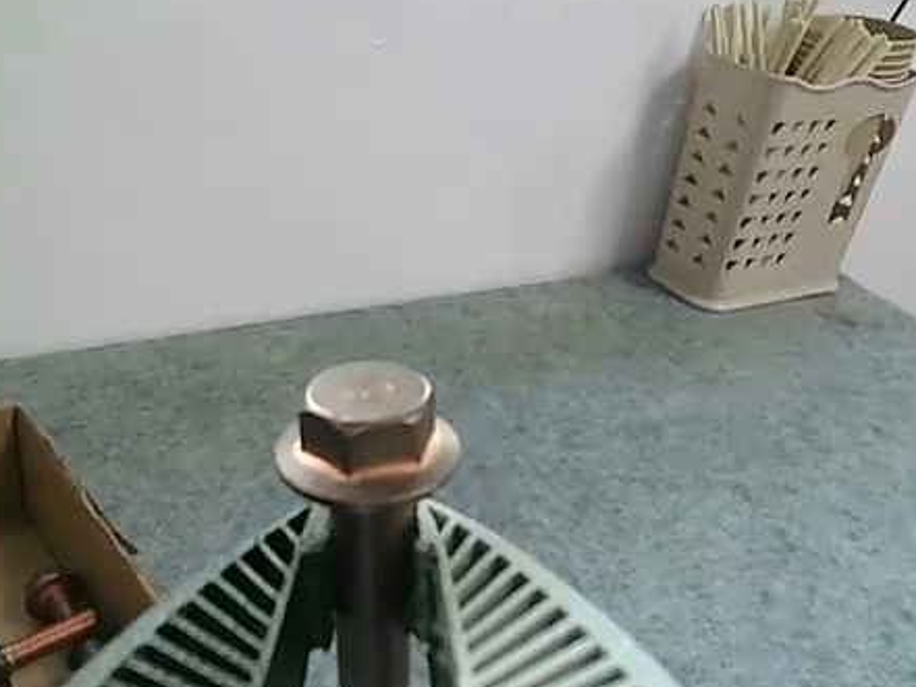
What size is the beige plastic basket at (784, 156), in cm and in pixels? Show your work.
Actual span ~ 15.8 cm
Edges: (751, 304), (804, 85)
Apparent span = sqrt((804 - 751)**2 + (304 - 85)**2) = 225 px
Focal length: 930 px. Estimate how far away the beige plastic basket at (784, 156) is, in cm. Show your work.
Distance = focal length * actual span / apparent span = 930 * 15.8 / 225 = 65.3 cm
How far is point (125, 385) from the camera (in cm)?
46.9
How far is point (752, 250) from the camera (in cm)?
66.0
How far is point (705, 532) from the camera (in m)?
0.43
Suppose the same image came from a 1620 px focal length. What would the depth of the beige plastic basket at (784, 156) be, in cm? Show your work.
Distance = focal length * actual span / apparent span = 1620 * 15.8 / 225 = 113.8 cm
